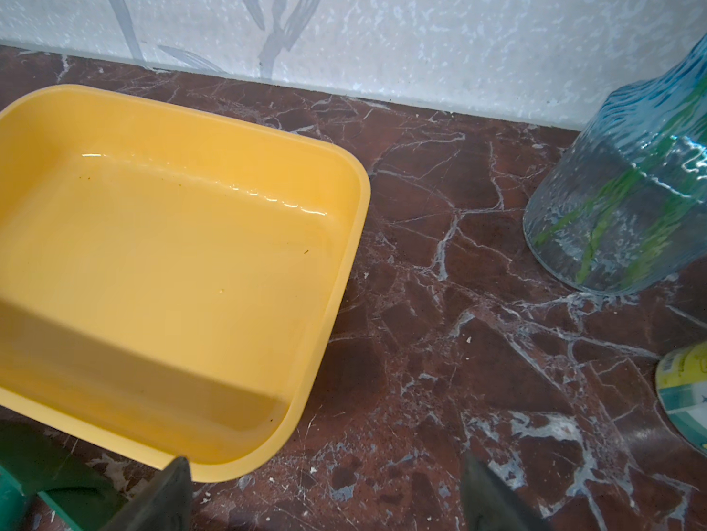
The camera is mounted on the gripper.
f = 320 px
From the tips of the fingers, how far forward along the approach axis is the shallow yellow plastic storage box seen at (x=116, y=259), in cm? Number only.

22.3

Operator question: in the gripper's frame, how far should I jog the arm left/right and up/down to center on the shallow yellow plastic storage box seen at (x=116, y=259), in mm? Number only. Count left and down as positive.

201, 28

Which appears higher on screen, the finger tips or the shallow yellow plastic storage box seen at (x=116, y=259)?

the shallow yellow plastic storage box seen at (x=116, y=259)

